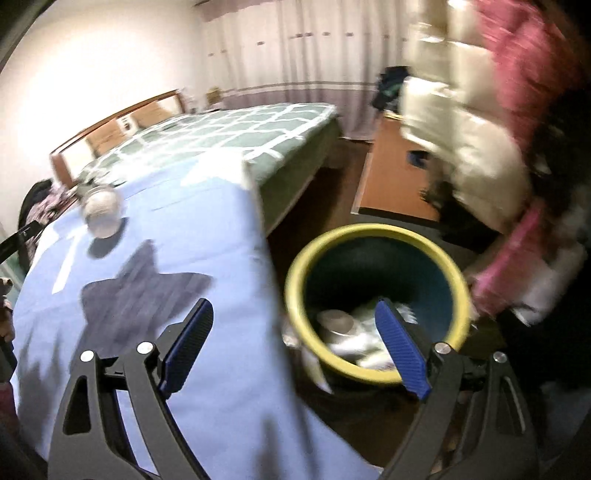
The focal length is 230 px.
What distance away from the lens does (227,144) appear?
3.758ft

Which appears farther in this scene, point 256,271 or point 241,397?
point 256,271

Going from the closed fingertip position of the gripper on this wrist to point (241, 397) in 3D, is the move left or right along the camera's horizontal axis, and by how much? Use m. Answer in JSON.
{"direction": "left", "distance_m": 0.040}

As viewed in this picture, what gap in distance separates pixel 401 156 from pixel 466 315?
32.54 inches

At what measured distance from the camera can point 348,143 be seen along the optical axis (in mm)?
2682

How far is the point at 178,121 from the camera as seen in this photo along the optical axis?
83.27 inches

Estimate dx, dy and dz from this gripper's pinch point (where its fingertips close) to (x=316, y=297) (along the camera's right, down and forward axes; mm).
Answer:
(33, 49, 212)

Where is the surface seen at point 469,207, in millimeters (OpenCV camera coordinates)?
(219, -43, 218)

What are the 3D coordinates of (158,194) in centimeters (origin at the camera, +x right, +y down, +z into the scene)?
(-26.1, -9.2, 37.6)

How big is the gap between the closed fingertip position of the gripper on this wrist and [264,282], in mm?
104

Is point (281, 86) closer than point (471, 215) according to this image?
No

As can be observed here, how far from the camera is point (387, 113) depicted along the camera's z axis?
1489 mm

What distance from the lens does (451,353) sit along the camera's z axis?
0.061m

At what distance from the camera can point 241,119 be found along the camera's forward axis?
5.440ft

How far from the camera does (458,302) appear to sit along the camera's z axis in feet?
0.733

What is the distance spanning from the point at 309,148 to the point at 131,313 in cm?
134.6

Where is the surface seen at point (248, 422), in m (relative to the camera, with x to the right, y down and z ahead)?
(-0.033, 0.130, 0.122)

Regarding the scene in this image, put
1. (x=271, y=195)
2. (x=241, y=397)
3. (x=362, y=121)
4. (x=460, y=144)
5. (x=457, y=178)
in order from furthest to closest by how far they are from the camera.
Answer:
(x=362, y=121) > (x=271, y=195) > (x=457, y=178) > (x=460, y=144) > (x=241, y=397)

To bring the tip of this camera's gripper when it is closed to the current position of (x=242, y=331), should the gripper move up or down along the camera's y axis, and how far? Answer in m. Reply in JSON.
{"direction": "down", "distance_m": 0.040}

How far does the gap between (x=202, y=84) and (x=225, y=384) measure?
384.1 centimetres

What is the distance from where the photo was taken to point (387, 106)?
1670 millimetres

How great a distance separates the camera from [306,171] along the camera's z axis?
1.370 m

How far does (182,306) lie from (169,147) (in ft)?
5.358

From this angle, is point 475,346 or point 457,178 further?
point 475,346

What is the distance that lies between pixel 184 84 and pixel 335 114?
2325 mm

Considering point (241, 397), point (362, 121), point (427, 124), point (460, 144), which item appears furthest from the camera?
point (362, 121)

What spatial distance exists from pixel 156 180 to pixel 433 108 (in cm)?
52.1
